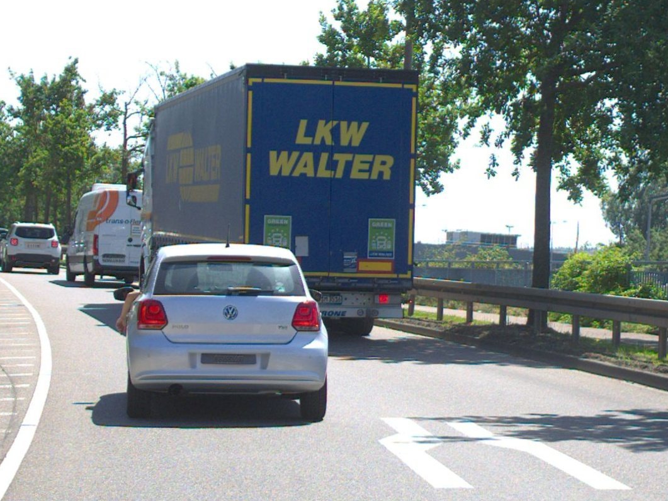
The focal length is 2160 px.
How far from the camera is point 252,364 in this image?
1704 centimetres

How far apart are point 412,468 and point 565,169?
1878 centimetres

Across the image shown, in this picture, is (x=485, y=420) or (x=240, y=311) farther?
(x=485, y=420)

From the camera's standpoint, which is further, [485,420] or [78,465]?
[485,420]

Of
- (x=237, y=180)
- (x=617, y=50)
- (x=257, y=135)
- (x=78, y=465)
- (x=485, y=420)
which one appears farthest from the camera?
(x=237, y=180)

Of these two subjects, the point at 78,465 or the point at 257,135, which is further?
the point at 257,135

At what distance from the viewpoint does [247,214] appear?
33.1 meters

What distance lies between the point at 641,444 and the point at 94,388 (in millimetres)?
6435

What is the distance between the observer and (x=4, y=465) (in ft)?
46.1

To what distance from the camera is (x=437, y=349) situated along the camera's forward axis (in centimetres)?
3018

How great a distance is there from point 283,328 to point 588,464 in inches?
129

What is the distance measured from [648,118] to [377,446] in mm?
14600

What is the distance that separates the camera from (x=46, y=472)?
13789mm

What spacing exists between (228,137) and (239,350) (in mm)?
18836

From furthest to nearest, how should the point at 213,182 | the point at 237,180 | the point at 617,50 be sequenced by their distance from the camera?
the point at 213,182 > the point at 237,180 > the point at 617,50

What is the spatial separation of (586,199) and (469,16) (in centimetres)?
521

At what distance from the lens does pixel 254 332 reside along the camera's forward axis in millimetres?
17073

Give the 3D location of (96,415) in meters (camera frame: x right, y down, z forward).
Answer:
(-1.98, 1.36, 17.92)

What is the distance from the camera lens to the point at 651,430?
1782cm

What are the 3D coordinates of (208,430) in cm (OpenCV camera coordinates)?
(-99, 141, 1694)

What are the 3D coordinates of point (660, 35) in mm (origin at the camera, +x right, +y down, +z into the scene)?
(4520, -2957, 29887)

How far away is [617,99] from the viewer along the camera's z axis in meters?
31.1

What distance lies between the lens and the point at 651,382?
23.6 m
